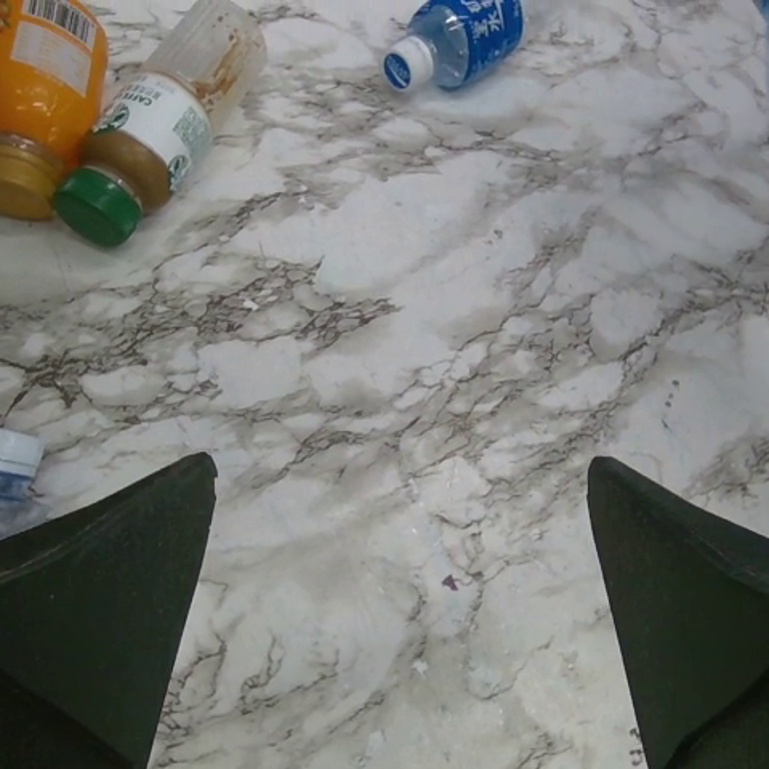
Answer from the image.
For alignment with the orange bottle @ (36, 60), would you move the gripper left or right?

The answer is left.

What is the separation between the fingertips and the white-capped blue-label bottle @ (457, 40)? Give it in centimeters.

40.1 centimeters from the fingertips.

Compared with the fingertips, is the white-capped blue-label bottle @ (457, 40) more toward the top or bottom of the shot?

The white-capped blue-label bottle @ (457, 40) is nearer the top of the shot than the fingertips.

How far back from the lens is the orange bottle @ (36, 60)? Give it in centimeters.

The orange bottle @ (36, 60) sits about 31.7 centimeters away.

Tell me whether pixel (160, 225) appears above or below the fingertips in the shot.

In the shot, pixel (160, 225) is above the fingertips.

